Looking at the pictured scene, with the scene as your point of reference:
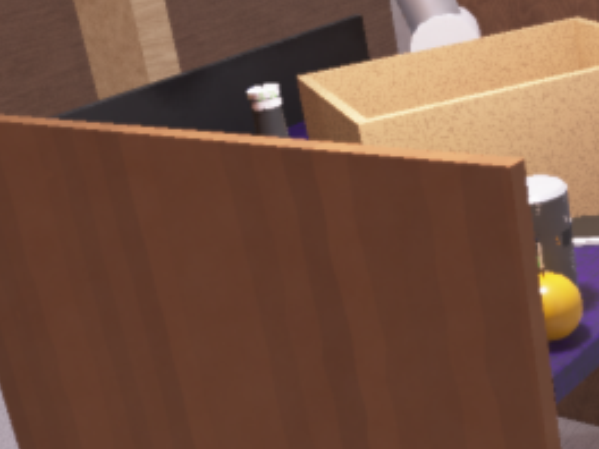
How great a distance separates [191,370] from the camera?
1242 mm

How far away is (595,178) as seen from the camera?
1.227 metres

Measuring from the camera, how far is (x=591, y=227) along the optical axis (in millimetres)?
1192

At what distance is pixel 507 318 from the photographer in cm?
88.9

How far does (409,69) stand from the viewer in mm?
1445
